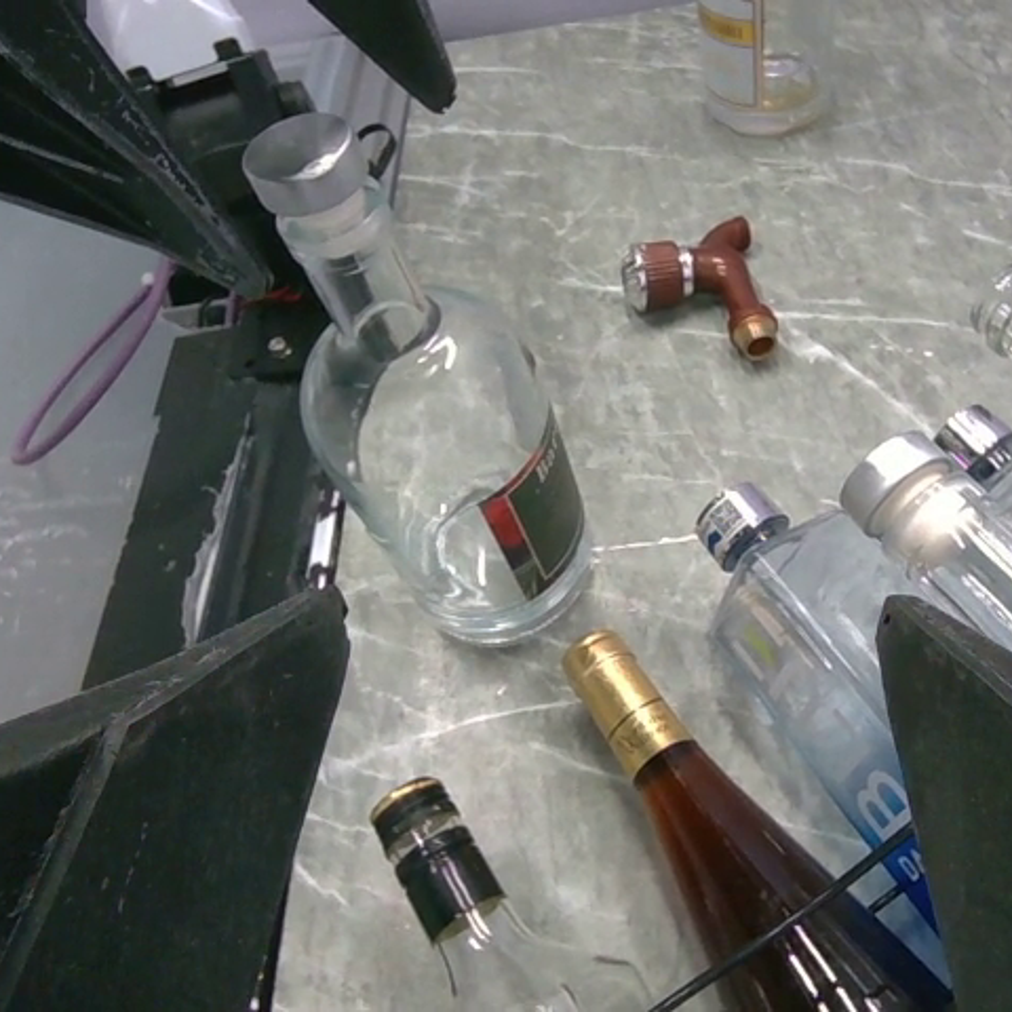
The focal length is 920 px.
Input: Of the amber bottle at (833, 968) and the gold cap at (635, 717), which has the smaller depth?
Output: The amber bottle.
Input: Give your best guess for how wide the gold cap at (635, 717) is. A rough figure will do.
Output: About 3 centimeters.
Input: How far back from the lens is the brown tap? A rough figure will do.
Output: About 52 centimeters.
